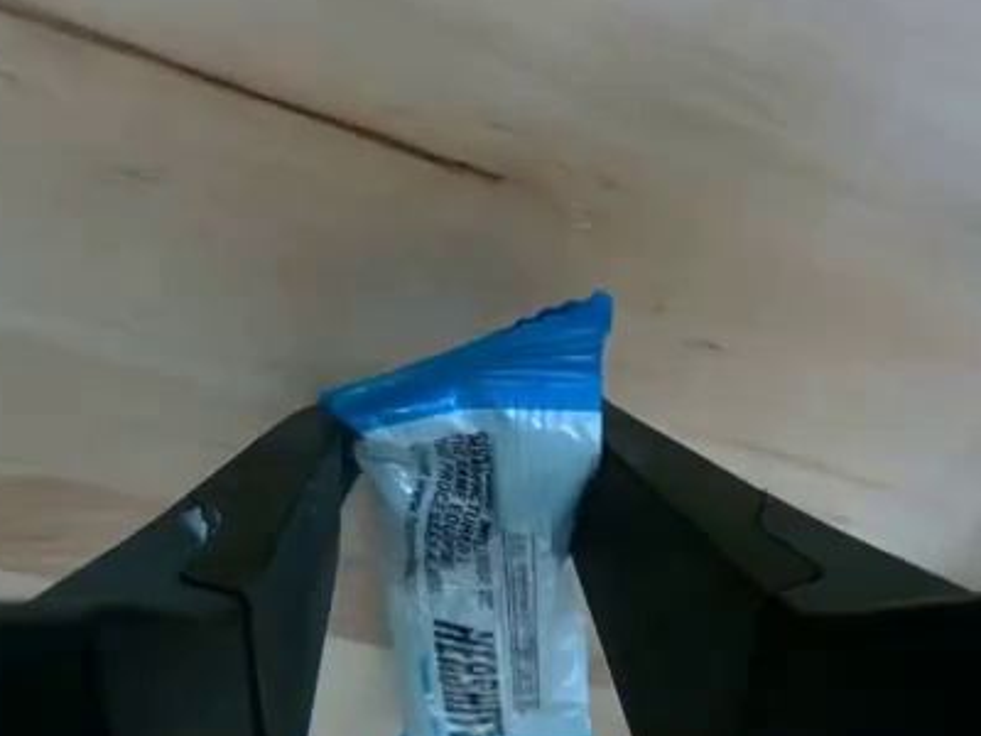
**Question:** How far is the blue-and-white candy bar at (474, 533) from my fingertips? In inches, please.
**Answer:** About 0.7 in straight-line.

